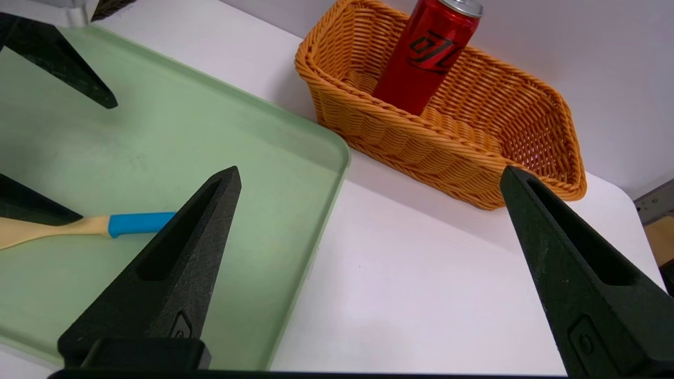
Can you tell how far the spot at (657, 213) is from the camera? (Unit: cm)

74.8 centimeters

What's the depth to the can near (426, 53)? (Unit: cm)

29.6 centimeters

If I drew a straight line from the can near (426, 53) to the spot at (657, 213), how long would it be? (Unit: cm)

79.0 centimeters

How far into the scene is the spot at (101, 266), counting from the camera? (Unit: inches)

9.1 inches

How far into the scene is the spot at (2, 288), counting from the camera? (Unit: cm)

20.8 centimeters

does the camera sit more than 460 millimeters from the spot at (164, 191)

no

